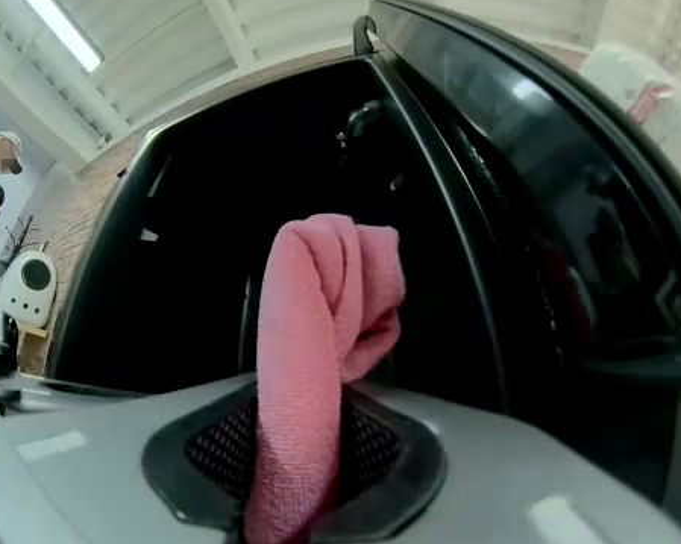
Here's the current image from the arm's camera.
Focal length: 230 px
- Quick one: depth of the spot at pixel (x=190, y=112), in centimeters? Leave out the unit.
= 23.6
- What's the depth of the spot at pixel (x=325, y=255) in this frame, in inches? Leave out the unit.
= 3.8
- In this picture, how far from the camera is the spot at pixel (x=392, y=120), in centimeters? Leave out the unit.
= 18.2
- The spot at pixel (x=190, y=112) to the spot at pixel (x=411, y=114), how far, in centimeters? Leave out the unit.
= 29.7
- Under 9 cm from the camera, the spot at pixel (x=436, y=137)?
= Nope.
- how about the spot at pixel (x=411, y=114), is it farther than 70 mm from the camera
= Yep.
